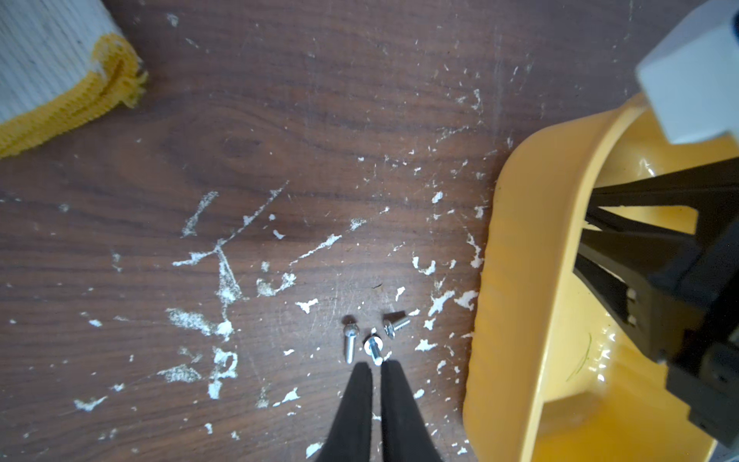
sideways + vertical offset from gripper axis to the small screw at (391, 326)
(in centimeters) right 1.2 cm, then down 3.6 cm
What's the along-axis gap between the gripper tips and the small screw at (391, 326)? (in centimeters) 5.6 cm
